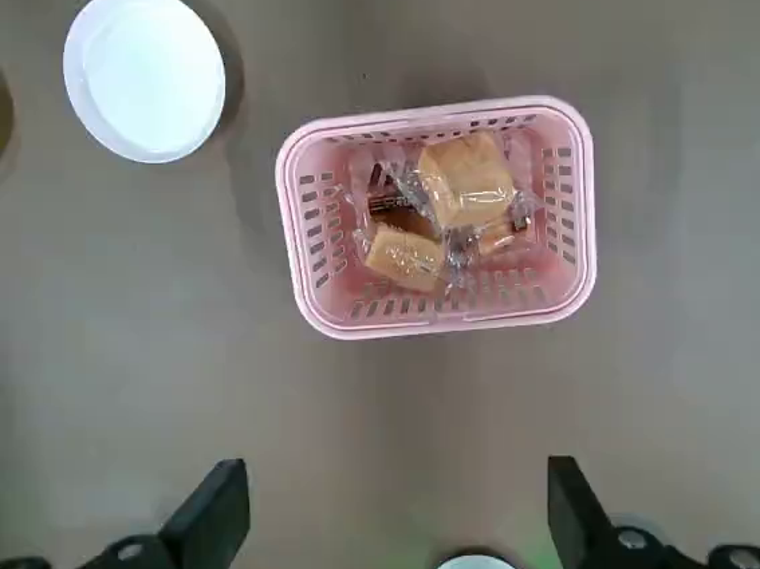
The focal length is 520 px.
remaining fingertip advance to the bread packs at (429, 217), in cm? 36.8 cm.
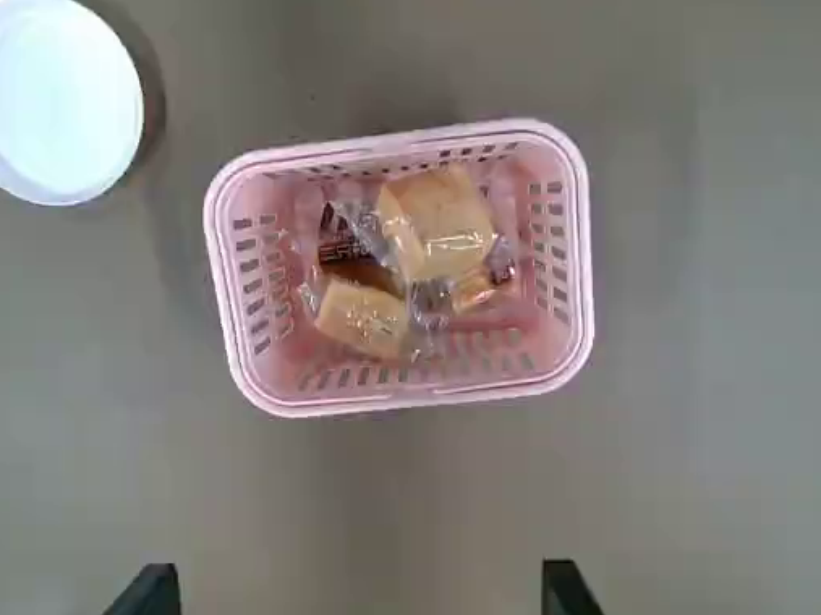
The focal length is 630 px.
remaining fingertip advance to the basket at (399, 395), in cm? 32.2 cm.
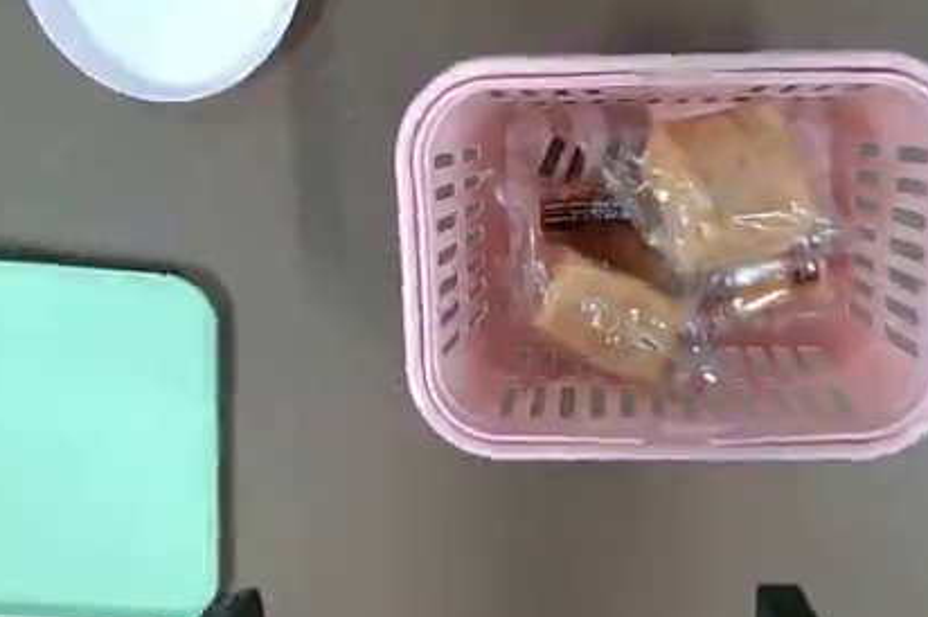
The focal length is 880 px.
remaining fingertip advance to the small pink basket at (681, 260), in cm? 30.1 cm.
